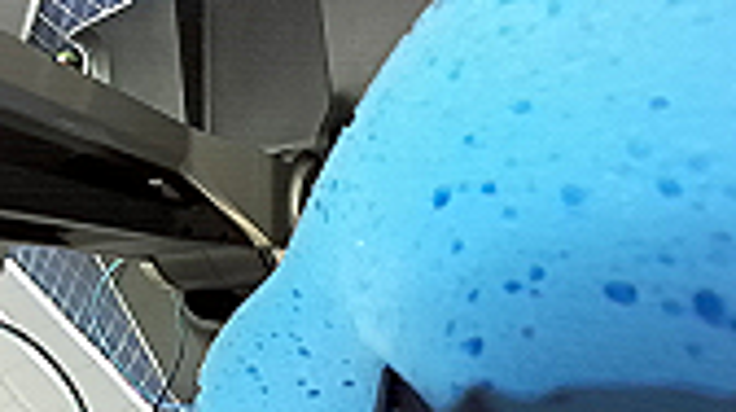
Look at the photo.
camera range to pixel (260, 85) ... 45.5 cm
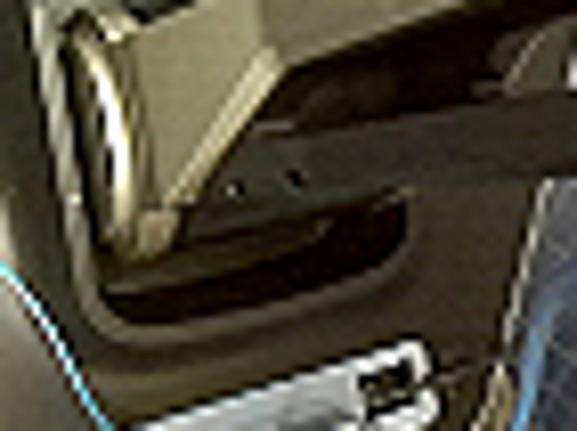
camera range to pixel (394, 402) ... 46.8 cm
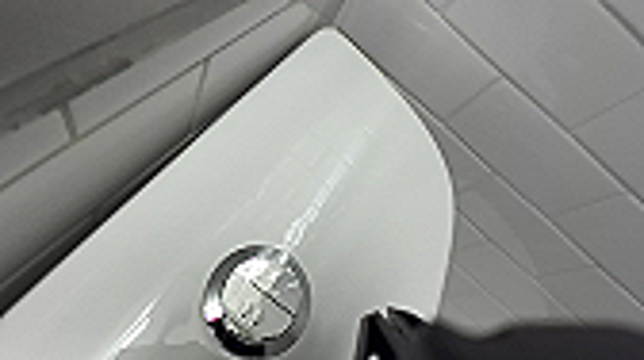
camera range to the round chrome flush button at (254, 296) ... 18.6 cm
